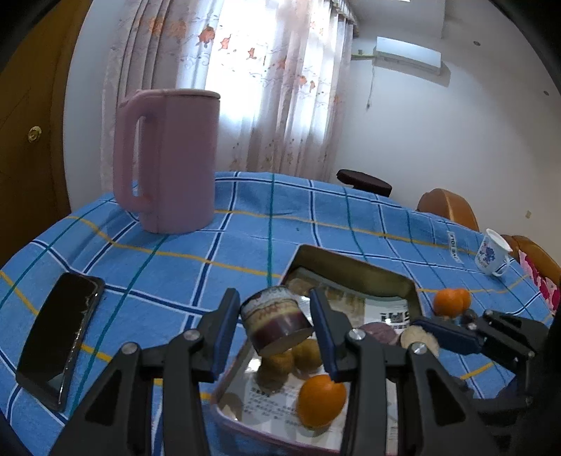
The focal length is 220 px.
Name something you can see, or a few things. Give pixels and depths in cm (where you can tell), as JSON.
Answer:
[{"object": "black phone", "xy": [58, 337]}, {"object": "pink kettle", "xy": [168, 158], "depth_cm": 24.9}, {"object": "white floral cup", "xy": [491, 256]}, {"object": "metal tray", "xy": [354, 263], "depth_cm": 23.3}]

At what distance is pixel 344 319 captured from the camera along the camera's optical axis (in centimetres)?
8.8

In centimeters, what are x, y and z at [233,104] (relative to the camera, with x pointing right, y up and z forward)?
(-23.0, 76.7, 102.0)

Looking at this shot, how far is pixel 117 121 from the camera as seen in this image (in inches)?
6.59

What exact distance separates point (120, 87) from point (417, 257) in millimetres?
1018

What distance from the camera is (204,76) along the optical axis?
739mm

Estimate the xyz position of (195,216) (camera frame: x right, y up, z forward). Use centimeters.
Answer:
(-12.2, 3.6, 31.4)

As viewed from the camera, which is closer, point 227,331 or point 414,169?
point 227,331

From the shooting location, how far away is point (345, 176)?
6.535 ft

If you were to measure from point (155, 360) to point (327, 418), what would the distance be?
11.5cm

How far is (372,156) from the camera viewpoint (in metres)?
2.254

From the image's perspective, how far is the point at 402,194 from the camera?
2.201m

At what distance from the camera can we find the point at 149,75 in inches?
21.39

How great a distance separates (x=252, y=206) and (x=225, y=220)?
2.70 inches

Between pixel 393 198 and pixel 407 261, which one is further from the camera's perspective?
pixel 393 198

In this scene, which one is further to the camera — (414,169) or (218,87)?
(414,169)

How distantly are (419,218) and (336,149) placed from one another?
2.187 meters

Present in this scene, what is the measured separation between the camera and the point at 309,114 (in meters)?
1.727
